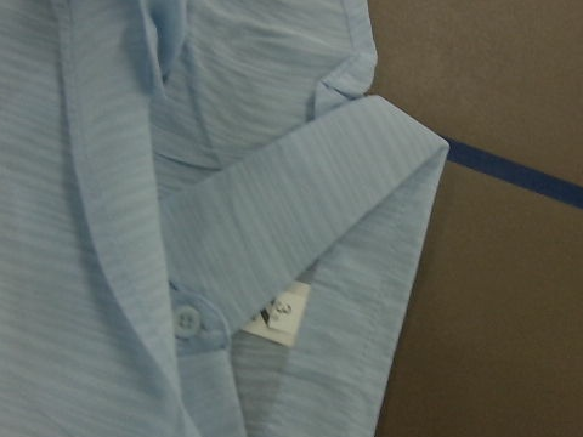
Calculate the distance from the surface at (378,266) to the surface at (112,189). 110 millimeters.
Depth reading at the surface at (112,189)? 220 millimeters.
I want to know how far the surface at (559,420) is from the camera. 234 millimeters.
